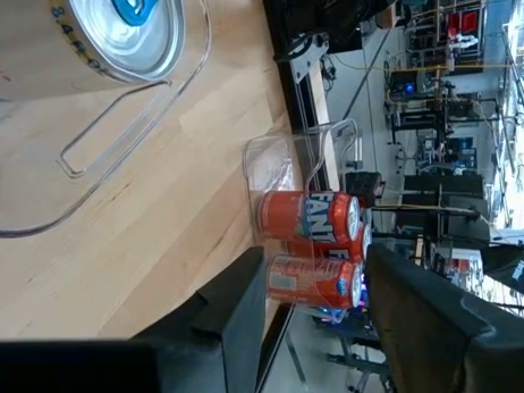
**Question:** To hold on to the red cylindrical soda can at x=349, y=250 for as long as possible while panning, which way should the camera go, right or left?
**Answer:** right

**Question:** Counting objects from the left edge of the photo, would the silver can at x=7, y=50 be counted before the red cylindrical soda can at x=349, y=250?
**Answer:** yes

